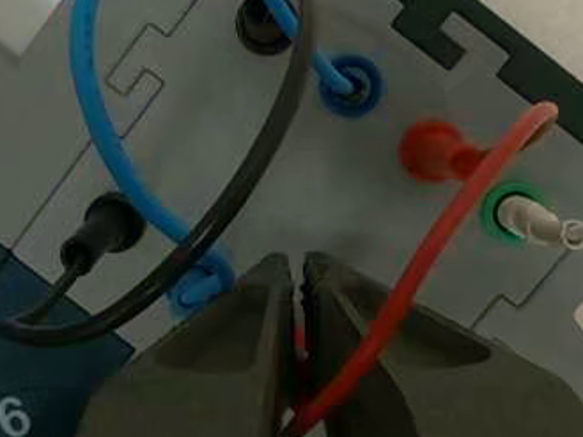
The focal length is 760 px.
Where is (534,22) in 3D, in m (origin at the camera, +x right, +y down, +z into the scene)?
(0.078, -0.064, 0.243)

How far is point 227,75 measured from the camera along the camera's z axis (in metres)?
0.163

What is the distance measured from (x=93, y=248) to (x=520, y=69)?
0.317 ft

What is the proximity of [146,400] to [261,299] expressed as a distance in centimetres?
3.0

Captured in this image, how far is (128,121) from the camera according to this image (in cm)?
16.5

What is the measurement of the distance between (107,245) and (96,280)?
2.4 centimetres

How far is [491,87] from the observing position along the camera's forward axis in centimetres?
16.3

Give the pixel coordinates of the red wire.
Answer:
[427,241]

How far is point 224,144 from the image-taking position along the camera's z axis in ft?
0.543

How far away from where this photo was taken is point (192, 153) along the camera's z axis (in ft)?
0.545

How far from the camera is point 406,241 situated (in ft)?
0.555

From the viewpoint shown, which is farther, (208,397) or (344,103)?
(344,103)

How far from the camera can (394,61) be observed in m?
0.162

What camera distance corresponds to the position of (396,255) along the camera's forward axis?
17.0 cm

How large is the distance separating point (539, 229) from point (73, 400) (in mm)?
111

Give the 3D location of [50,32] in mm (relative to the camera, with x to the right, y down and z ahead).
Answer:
(-54, -41, 162)

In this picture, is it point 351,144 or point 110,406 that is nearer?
point 110,406
